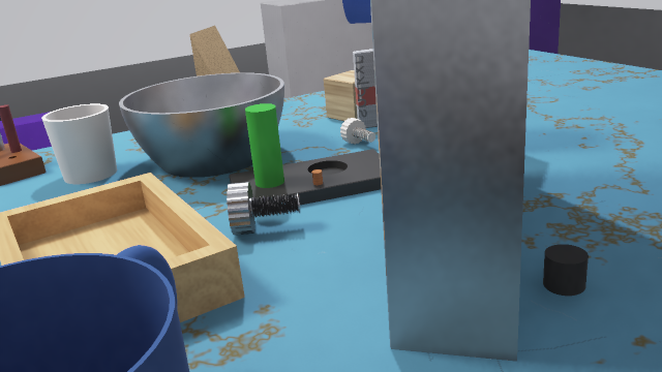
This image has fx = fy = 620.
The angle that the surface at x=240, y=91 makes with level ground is 77°.
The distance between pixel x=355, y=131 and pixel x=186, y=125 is 130 mm.
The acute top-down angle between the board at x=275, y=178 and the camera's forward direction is 76°.
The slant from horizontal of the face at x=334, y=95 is 90°.
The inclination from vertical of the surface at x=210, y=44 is 23°.
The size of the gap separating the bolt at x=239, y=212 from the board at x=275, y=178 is 8 mm.
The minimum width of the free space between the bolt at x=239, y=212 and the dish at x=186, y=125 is 69 mm.
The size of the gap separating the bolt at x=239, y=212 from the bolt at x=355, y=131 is 123 mm.
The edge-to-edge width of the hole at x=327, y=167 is 27 mm.
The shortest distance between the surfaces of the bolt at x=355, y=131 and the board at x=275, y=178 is 21 mm.
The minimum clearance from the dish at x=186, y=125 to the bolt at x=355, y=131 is 46 mm.
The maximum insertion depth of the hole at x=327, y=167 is 5 mm.
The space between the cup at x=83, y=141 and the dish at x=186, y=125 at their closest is 10 mm.
